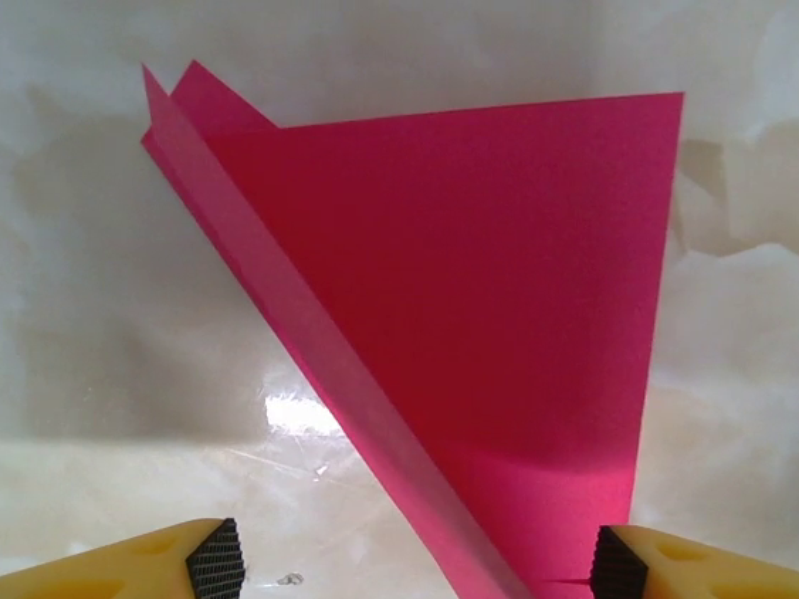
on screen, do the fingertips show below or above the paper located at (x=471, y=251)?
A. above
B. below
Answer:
B
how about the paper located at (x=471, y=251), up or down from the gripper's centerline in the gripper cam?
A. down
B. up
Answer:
B
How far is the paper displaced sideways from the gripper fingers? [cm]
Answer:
0.9 centimetres right
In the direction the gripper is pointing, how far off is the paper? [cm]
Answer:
2.7 centimetres
